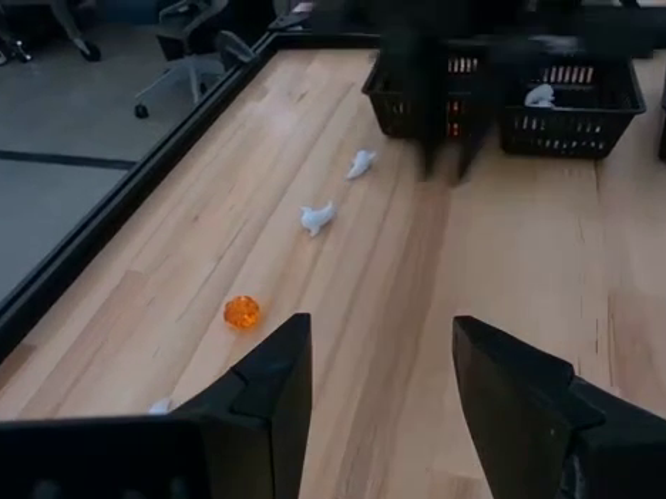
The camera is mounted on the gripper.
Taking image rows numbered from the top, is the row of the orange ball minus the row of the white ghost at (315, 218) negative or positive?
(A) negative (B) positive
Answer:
B
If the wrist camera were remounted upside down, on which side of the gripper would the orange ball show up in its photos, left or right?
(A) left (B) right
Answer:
B
